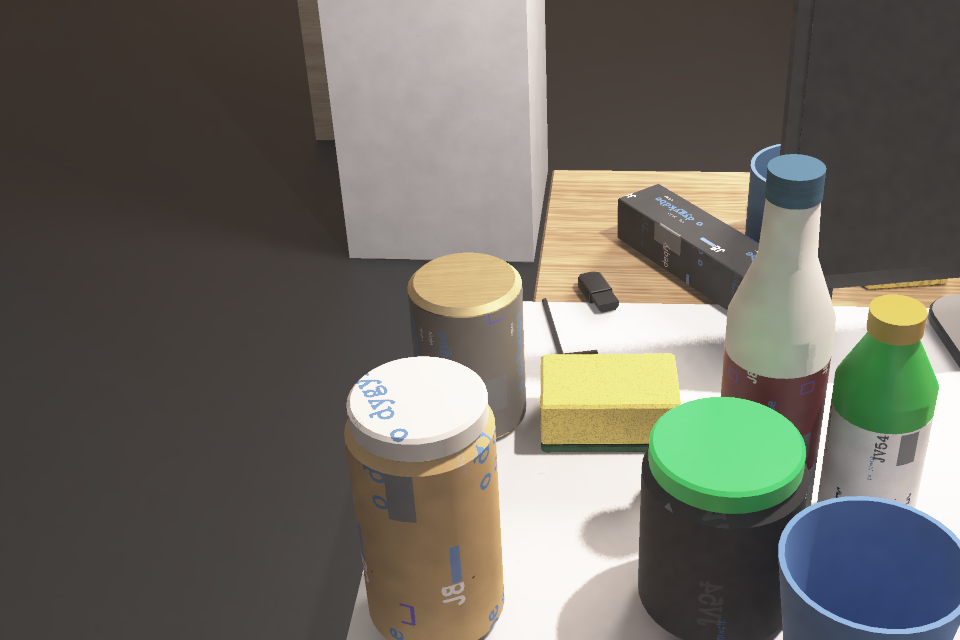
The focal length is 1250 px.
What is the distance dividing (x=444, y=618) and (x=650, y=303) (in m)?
0.378

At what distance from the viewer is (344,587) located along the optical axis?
1644 millimetres

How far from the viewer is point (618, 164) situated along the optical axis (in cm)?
258.7

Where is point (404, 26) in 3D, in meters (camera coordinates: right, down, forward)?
(-0.124, -0.481, 2.054)

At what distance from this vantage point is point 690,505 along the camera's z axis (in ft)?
2.091

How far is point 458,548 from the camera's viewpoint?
2.129ft

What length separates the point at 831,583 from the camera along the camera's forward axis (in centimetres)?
64.9

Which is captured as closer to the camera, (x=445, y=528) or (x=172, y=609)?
(x=445, y=528)

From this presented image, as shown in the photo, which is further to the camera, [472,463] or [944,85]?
[944,85]

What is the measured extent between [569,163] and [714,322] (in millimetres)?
1687

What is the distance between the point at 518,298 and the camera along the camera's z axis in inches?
31.46

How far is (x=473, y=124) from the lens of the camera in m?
2.139

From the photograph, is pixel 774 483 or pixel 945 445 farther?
pixel 945 445

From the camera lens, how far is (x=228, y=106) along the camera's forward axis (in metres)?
2.919

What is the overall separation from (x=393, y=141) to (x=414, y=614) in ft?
5.180

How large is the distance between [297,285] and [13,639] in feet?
2.805

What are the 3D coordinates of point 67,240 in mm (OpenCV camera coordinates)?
(-802, -154, 2437)
